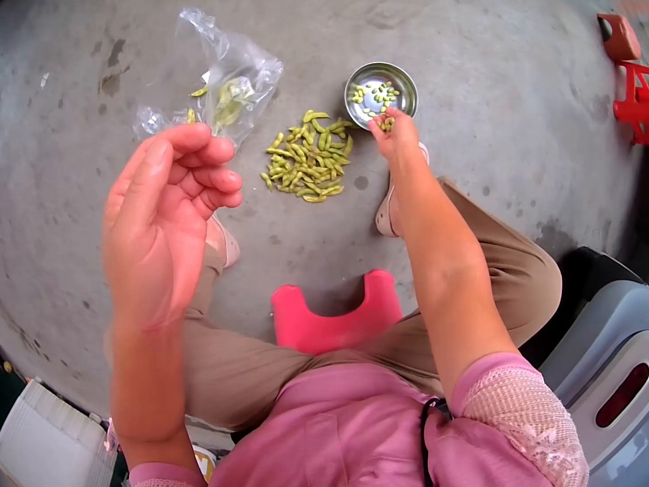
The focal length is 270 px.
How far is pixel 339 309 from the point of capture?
745 mm

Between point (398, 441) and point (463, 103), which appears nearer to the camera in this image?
point (398, 441)

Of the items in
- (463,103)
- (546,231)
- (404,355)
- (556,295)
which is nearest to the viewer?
(556,295)

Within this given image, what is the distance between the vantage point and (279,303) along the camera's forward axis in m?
0.65

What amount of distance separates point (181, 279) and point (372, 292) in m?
0.51

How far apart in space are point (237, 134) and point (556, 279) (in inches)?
22.62

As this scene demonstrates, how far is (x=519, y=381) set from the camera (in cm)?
15.2

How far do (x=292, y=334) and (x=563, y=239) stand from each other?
104.5 cm

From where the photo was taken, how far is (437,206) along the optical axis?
306 mm

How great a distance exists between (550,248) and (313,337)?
3.070 ft

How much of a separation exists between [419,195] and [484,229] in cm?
11.1

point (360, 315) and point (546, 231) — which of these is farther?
point (546, 231)

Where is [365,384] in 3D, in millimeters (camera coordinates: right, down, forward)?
(51, 181, 314)

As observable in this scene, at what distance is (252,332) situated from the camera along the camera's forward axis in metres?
0.76

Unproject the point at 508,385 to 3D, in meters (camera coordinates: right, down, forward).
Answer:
(0.141, 0.110, 0.153)

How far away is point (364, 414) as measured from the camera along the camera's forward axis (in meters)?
0.22

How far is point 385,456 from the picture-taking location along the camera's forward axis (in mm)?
160

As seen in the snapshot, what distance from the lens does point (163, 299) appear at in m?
0.13

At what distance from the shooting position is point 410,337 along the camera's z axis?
0.36 metres

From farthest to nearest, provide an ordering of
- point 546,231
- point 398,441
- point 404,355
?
point 546,231 → point 404,355 → point 398,441

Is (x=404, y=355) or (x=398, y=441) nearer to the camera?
(x=398, y=441)

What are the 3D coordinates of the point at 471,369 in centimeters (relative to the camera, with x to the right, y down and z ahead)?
(12.0, 10.4, 18.4)

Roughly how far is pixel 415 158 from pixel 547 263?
228 mm
